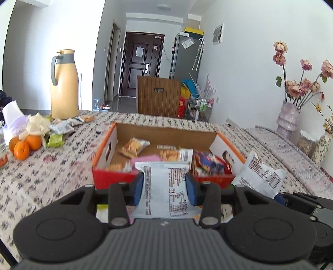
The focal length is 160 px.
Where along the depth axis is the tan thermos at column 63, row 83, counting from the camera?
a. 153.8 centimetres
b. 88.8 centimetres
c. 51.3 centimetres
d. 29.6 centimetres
c. 51.3 centimetres
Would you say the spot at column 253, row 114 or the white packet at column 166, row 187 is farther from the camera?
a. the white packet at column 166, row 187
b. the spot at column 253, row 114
b. the spot at column 253, row 114
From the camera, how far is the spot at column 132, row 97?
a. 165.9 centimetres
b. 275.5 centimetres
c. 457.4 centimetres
c. 457.4 centimetres
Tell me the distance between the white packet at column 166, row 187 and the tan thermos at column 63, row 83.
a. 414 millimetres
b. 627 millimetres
b. 627 millimetres
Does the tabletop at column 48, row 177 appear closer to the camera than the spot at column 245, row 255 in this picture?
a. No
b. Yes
a. No
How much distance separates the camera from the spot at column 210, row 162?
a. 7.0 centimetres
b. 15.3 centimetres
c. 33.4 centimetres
c. 33.4 centimetres
